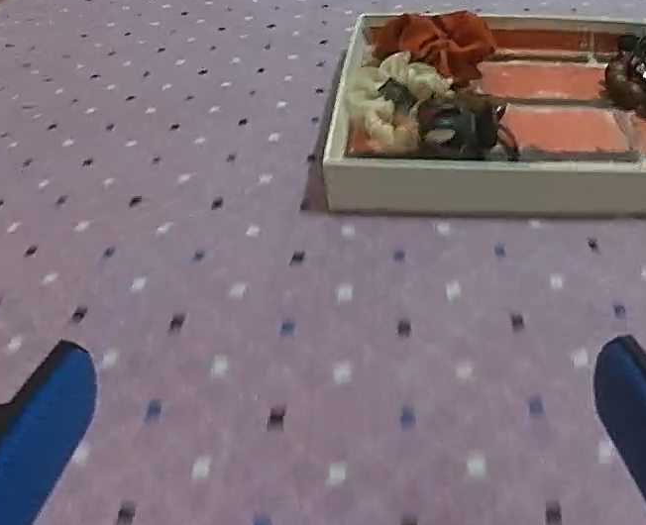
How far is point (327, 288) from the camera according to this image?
30.3 cm

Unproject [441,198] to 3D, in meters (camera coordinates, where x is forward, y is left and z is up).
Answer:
(0.333, -0.066, 0.035)

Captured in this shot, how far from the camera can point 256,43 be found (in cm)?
55.5

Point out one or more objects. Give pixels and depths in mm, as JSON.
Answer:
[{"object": "bed", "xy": [141, 206], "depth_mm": 364}]

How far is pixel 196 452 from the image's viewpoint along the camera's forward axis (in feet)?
0.779

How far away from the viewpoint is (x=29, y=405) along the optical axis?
91mm

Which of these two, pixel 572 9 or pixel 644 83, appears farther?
pixel 572 9

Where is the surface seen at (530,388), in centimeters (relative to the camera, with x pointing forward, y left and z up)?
(24.8, -8.7, -5.6)

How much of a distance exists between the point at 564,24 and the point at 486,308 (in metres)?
0.328

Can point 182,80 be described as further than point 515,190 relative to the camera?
Yes

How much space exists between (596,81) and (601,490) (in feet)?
1.165

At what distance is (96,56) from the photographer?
0.555 metres

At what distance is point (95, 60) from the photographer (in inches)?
21.51

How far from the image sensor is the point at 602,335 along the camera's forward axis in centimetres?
26.3

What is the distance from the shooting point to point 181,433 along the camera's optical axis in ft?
0.802

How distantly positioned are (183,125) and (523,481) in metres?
0.344

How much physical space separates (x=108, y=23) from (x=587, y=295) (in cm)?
57.9

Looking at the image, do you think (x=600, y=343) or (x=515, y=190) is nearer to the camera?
(x=600, y=343)
